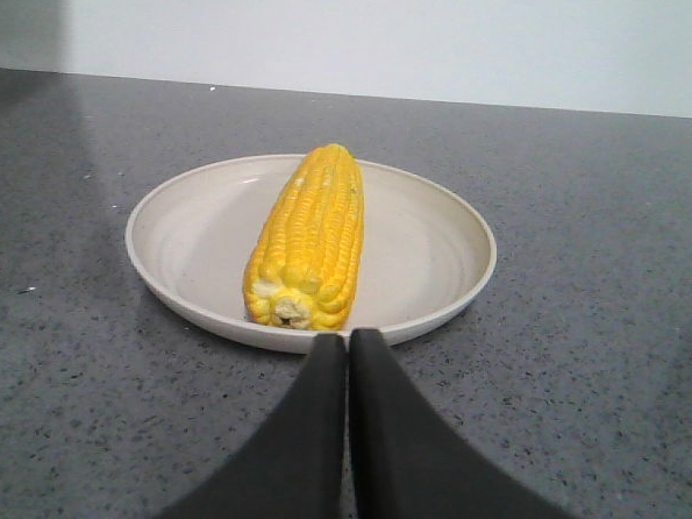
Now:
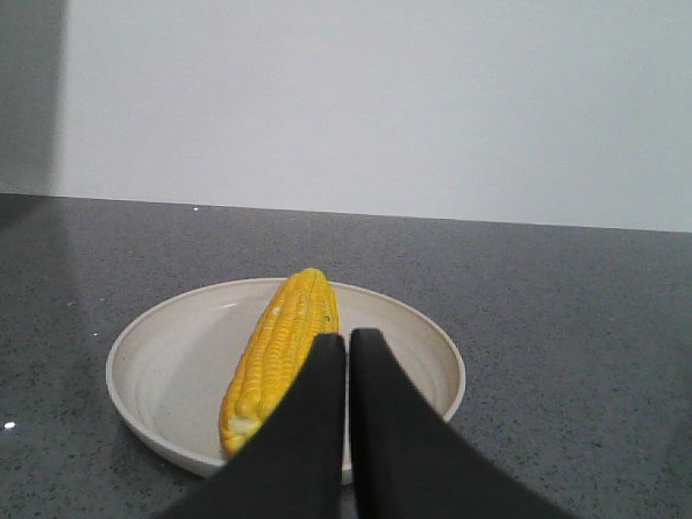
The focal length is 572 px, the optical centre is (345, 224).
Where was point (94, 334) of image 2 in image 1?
[113, 206]
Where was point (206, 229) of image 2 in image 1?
[224, 109]
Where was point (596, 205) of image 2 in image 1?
[638, 89]
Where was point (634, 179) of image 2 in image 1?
[682, 61]
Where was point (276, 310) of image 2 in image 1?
[299, 181]
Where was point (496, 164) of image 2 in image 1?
[533, 42]
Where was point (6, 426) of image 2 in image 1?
[28, 289]
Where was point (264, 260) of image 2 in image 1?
[285, 140]
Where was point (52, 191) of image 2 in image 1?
[63, 68]
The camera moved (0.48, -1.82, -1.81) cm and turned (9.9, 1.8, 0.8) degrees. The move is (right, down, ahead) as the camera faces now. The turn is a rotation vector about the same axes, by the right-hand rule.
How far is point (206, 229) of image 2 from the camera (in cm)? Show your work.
Match in image 1: (224, 109)
Lens distortion: small
Corrected for the turn = (224, 109) rotated by (-9.9, -1.8, -0.8) degrees = (207, 211)
Shift in y = 211 - 229 = -18 px
Pixels from centre = 211 - 224 = -13 px
Depth = (focal length * move down - pixels from centre * move ahead) / shift = (572 * (-1.82) - (-13) * (-1.81)) / (-18) = (-1041.04 - 23.53) / (-18) = -1064.57 / (-18) = 59.1 cm
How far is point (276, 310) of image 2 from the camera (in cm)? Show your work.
Match in image 1: (299, 181)
Lens distortion: small
Corrected for the turn = (299, 181) rotated by (-9.9, -1.8, -0.8) degrees = (281, 281)
Shift in y = 281 - 310 = -29 px
Pixels from centre = 281 - 224 = 57 px
Depth = (focal length * move down - pixels from centre * move ahead) / shift = (572 * (-1.82) - 57 * (-1.81)) / (-29) = (-1041.04 - (-103.17)) / (-29) = -937.87 / (-29) = 32.3 cm
